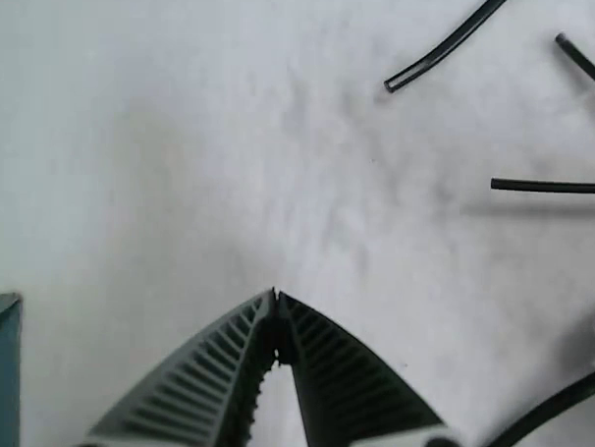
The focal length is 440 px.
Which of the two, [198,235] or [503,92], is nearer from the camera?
[503,92]

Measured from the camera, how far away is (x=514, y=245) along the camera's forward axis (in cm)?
15.2

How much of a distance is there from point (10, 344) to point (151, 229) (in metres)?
0.08

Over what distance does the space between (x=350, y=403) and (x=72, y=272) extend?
5.98 inches

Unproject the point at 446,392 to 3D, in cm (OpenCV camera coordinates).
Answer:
(5.0, 5.7, 15.0)

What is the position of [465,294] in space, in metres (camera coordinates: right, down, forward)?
(0.058, 0.024, 0.153)

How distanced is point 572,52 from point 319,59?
91 mm

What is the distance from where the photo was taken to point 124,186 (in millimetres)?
194

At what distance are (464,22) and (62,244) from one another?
0.619 ft

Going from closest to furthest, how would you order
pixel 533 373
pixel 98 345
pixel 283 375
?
1. pixel 533 373
2. pixel 283 375
3. pixel 98 345

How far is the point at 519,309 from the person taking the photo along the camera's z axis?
0.15 meters

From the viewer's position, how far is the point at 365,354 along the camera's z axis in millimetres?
102

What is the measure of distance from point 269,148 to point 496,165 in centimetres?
8.6

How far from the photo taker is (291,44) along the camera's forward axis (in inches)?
7.26

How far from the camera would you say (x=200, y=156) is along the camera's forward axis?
18.7 cm

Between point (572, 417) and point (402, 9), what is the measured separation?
15.7 centimetres

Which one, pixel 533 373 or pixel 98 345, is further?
pixel 98 345

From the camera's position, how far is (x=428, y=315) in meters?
0.15

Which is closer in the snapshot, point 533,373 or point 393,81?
point 533,373

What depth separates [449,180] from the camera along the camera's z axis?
0.16 metres

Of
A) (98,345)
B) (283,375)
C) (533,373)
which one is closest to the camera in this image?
(533,373)

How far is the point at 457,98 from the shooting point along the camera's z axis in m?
0.16

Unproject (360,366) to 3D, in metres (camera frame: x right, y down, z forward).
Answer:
(0.014, 0.032, 0.098)
